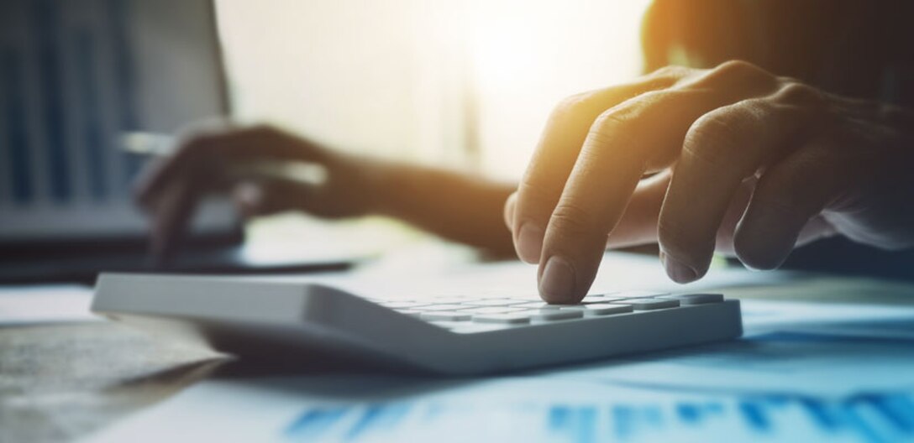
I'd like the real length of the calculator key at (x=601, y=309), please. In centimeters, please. It measures roughly 1.9 cm.
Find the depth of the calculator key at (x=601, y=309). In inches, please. The calculator key at (x=601, y=309) sits about 13.7 in away.
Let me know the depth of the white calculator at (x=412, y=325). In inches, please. It's roughly 12.1 in from the lens.
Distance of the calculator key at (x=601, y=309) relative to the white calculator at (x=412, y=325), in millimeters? About 63 mm apart.
